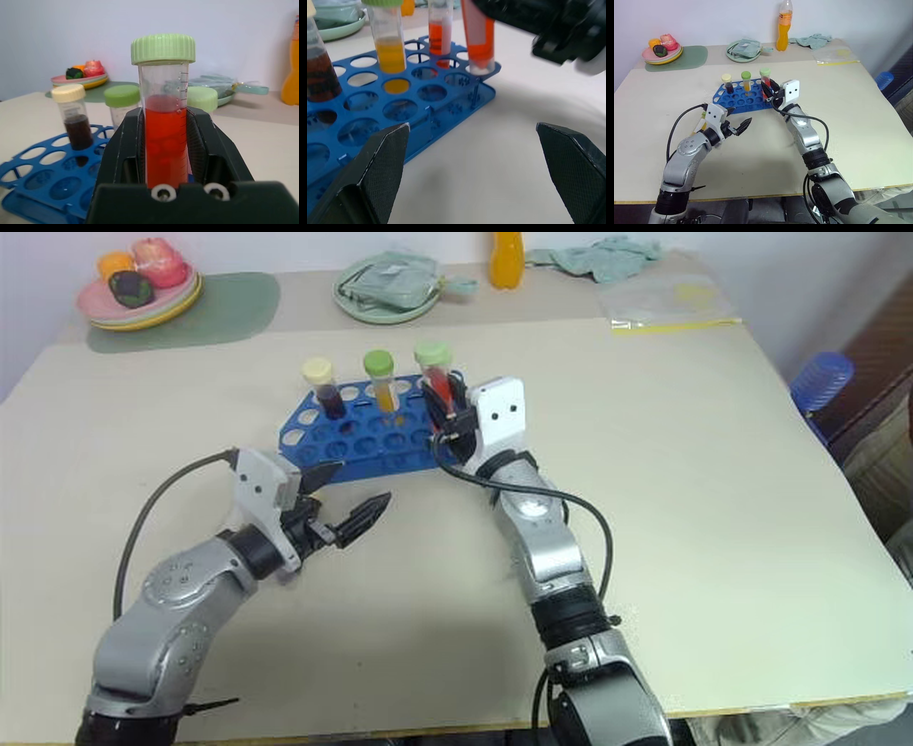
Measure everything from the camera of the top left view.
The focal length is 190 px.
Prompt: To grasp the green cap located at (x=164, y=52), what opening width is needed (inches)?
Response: 0.4 inches.

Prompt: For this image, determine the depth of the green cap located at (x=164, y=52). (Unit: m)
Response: 0.077 meters.

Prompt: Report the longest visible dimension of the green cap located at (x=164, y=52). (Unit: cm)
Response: 3.0 centimeters.

